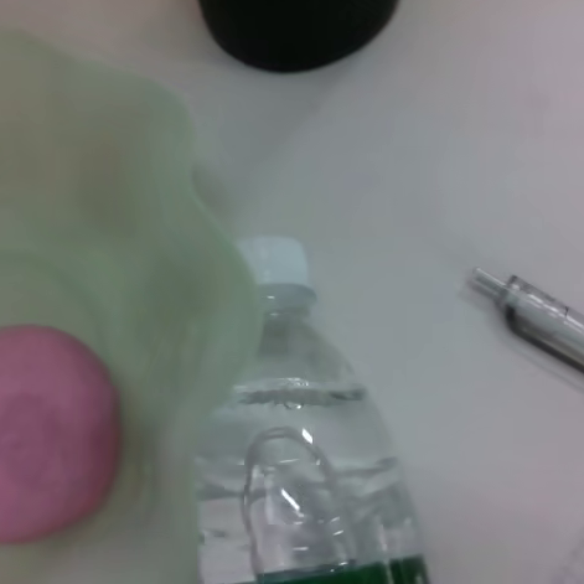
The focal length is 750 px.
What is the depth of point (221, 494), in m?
0.227
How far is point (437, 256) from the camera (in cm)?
25.7
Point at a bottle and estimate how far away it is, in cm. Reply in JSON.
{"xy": [272, 29], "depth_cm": 26.6}
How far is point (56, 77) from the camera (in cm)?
25.9
